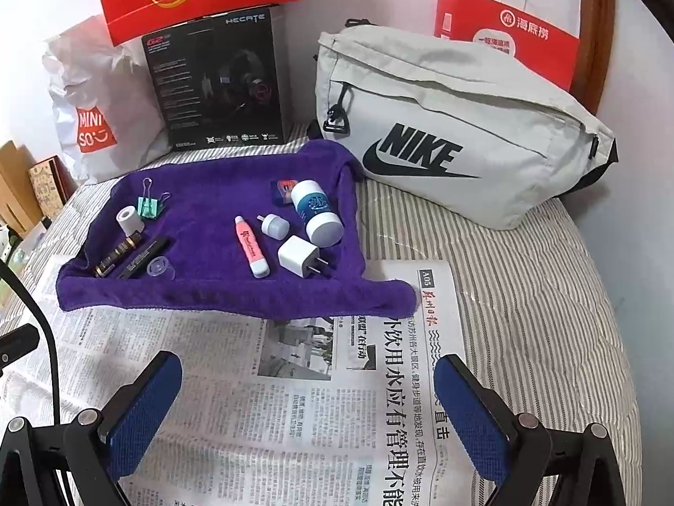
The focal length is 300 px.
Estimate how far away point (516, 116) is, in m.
0.226
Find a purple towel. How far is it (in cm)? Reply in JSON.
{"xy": [215, 201], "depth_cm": 36.7}
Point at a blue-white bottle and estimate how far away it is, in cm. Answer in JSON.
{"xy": [315, 212], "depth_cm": 28.9}
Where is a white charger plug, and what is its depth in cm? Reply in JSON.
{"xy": [299, 255], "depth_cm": 26.7}
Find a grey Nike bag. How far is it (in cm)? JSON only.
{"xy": [457, 133], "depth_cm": 26.7}
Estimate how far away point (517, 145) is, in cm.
23.6
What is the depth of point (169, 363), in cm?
9.6
